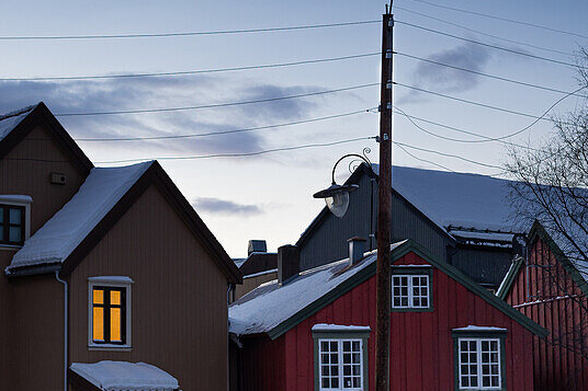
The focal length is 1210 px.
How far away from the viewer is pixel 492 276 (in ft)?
160

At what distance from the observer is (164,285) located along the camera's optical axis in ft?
116

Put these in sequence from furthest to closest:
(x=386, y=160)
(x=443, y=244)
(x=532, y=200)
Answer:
(x=443, y=244), (x=532, y=200), (x=386, y=160)

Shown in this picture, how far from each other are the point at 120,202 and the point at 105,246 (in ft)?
4.43

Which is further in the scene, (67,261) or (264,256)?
(264,256)

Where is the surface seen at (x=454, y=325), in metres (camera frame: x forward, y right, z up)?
(38.17, 5.07, -4.12)

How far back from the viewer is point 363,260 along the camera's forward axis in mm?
39178

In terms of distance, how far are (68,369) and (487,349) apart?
44.4 ft

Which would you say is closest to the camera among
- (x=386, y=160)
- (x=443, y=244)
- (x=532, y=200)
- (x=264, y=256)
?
(x=386, y=160)

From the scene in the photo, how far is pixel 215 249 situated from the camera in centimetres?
3623

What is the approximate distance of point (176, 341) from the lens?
116 feet

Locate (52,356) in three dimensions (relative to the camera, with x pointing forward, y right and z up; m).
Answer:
(33.47, -6.66, -4.45)

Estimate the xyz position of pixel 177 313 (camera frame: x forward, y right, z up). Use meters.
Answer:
(35.48, -3.41, -3.46)

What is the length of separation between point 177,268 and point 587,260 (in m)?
11.8

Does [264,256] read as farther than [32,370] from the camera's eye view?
Yes

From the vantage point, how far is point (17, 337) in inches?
1375

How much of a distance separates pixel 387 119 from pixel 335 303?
12877 millimetres

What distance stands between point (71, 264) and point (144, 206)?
3256 millimetres

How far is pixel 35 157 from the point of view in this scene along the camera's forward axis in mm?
36543

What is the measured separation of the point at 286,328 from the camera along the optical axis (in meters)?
35.9

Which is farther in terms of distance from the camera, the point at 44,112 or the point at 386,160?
the point at 44,112

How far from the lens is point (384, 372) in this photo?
24.1m

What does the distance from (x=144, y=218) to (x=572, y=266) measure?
12770 mm
